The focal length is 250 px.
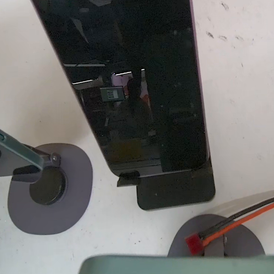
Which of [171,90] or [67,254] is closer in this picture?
[171,90]

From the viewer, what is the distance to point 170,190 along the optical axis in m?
0.217

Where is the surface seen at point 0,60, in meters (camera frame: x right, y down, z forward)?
(-0.147, -0.077, 0.332)

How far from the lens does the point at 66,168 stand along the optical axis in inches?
10.25

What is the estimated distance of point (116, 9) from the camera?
0.124 metres

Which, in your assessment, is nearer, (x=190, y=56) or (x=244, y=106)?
(x=190, y=56)

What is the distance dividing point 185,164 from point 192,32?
80 mm

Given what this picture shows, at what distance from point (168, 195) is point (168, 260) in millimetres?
153

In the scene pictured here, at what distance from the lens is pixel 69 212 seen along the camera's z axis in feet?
0.802

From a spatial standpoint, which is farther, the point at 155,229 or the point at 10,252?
the point at 10,252

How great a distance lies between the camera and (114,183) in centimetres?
24.2

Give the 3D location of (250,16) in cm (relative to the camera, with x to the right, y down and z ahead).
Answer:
(12.2, -12.0, 25.8)

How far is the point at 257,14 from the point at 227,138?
0.135m

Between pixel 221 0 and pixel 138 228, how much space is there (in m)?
0.242

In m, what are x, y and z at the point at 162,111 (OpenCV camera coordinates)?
(0.016, -0.014, 0.150)

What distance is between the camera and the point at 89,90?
0.149 m

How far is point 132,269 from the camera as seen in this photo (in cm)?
6.7

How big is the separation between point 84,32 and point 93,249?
0.170 metres

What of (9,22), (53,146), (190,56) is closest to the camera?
(190,56)

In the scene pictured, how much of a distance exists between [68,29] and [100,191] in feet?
0.479

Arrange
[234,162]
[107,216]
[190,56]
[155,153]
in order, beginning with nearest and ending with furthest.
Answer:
[190,56] → [155,153] → [234,162] → [107,216]

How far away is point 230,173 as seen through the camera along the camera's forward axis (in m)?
0.211

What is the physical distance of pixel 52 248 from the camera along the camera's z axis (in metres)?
0.239
